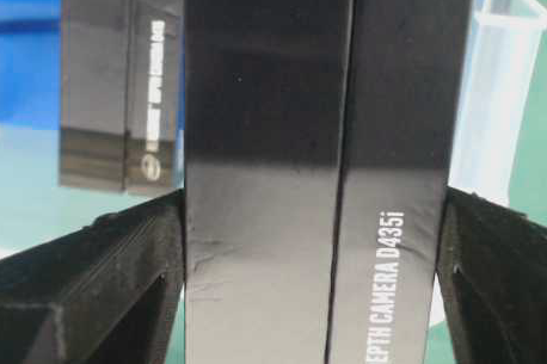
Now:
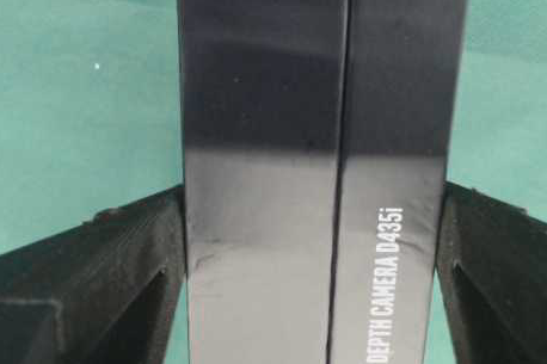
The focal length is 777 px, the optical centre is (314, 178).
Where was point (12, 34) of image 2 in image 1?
hidden
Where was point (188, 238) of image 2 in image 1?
moved
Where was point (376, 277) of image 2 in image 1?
moved
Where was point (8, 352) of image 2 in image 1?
on the gripper
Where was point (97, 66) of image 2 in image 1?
hidden
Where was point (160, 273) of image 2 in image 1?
on the gripper
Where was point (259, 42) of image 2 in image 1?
moved
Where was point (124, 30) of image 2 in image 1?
hidden
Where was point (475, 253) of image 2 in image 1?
on the gripper
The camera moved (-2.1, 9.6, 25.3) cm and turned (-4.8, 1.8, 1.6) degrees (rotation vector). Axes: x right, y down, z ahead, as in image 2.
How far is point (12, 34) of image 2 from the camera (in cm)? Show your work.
Same point in image 1: hidden, so can't triangulate
Depth ≈ 26.0 cm
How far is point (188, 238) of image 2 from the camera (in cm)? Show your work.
Same point in image 1: it moved, so can't triangulate
Depth ≈ 14.6 cm
